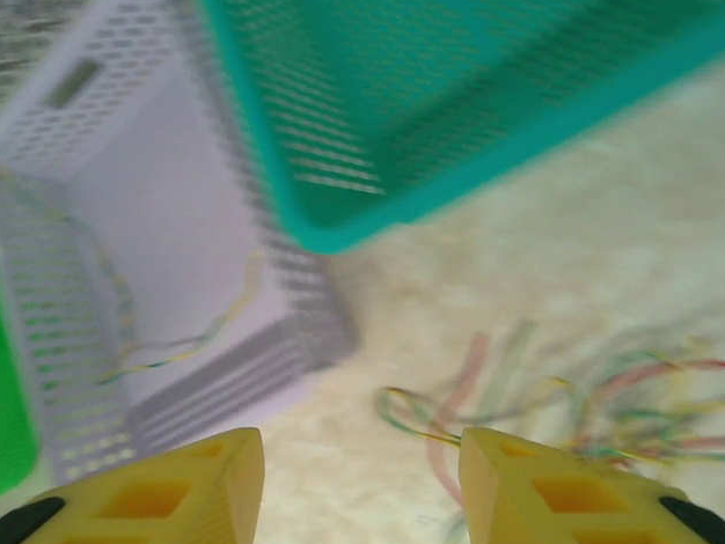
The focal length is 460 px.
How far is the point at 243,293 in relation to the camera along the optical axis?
14.50 inches

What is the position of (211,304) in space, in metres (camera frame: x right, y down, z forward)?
(-0.127, 0.028, 0.382)

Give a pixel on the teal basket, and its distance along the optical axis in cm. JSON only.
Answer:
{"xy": [452, 100], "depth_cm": 30.3}

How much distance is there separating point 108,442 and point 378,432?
0.238 m

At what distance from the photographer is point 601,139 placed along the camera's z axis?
10.50 inches

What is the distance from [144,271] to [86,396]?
11.8 centimetres

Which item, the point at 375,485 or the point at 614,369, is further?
the point at 375,485

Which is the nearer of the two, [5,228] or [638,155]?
[638,155]

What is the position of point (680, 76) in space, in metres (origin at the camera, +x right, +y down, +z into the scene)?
(0.115, -0.070, 0.165)

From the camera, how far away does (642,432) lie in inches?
9.78

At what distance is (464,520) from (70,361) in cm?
34.4

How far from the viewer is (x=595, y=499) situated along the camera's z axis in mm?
68

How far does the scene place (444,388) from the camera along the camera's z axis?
297mm

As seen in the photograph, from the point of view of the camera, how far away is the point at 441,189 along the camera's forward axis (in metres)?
0.198

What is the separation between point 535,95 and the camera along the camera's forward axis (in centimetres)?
28.1

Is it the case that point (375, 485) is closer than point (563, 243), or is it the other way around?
point (563, 243)

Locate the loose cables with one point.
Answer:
(637, 375)

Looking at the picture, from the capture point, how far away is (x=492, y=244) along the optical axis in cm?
29.0

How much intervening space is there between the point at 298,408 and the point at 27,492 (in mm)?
367
